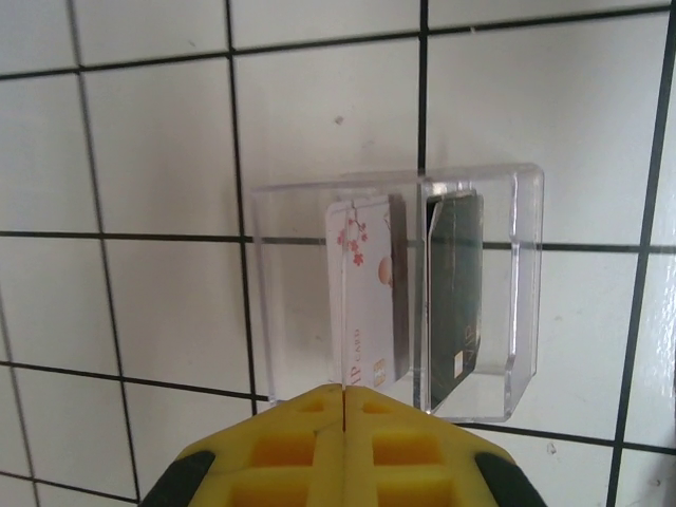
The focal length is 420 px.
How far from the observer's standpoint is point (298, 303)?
0.24m

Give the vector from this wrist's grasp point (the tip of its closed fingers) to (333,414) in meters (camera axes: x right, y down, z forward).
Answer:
(-0.002, -0.005, -0.017)

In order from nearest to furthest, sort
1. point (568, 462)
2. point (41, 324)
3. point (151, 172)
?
point (568, 462)
point (151, 172)
point (41, 324)

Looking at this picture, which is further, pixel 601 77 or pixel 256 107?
pixel 256 107

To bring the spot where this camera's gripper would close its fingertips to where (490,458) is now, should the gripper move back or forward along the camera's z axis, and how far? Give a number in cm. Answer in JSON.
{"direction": "back", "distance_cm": 3.2}

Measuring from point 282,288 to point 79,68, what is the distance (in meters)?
0.18

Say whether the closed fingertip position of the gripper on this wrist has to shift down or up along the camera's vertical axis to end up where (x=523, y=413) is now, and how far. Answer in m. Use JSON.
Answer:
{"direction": "down", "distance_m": 0.048}

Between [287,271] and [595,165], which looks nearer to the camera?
[595,165]

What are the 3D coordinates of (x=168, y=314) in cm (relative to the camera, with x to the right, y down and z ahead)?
(-10.6, 3.7, 26.4)

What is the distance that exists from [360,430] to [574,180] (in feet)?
0.56

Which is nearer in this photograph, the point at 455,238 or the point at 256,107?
the point at 455,238

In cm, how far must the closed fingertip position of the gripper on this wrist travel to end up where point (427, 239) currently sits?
8.3

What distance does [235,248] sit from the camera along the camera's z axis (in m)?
0.24

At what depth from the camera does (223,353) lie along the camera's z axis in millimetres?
259

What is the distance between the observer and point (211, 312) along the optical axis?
10.05 inches

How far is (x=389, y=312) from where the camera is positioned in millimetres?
176

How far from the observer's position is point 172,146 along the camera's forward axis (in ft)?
0.79

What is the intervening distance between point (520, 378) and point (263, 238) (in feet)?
0.51

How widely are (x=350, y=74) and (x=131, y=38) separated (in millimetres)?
129

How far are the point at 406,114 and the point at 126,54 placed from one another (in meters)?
0.16

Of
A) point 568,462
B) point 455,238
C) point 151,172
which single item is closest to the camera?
point 455,238

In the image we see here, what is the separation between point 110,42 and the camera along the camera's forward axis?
0.776ft

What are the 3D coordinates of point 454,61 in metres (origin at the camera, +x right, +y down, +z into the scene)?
(0.055, -0.090, 0.192)

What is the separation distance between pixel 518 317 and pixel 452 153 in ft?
0.29

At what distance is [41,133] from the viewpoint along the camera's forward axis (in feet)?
0.86

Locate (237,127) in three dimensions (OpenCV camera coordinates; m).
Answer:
(-0.054, -0.070, 0.227)

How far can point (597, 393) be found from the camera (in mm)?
205
